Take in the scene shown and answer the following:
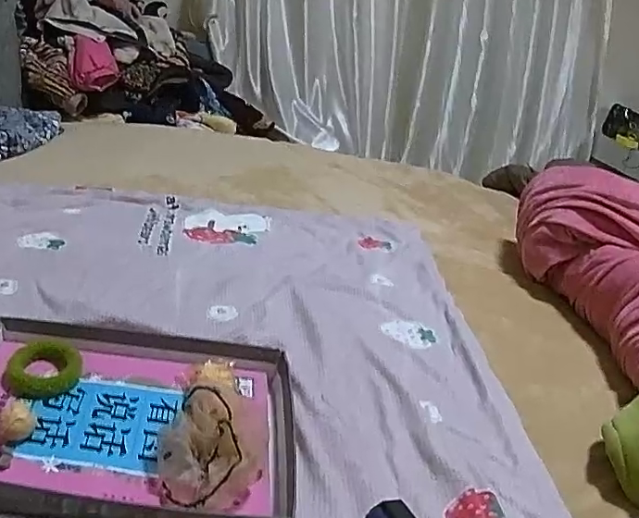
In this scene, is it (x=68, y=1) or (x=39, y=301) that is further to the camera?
(x=68, y=1)

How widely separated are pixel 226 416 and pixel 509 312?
0.587 m

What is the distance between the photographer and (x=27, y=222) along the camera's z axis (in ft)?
2.642

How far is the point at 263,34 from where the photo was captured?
250.6 cm

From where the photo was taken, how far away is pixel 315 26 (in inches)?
99.64

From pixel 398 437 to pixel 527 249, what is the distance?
601 mm

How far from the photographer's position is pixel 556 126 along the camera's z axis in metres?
2.978

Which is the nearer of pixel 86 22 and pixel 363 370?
pixel 363 370

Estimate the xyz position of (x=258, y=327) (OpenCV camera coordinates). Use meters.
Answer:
(-0.070, 0.079, 0.649)

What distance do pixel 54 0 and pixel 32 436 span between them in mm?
1944

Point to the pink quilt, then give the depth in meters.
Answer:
[624,277], 0.807 meters

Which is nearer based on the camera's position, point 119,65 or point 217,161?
point 217,161

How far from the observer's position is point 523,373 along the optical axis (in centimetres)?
71.7

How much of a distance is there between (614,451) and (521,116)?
8.881ft

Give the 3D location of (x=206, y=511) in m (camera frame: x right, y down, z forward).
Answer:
(-0.074, 0.177, 0.365)

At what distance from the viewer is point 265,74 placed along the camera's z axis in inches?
100.37

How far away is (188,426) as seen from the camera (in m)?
0.427

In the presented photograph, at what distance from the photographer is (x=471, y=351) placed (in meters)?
0.714
